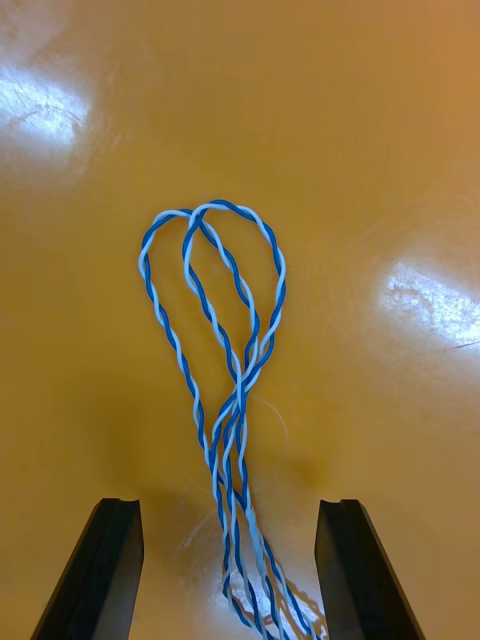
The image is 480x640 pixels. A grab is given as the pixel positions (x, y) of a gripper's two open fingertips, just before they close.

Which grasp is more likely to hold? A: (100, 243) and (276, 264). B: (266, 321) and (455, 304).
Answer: A

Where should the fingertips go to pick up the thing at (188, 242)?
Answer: [[140, 240], [239, 251]]

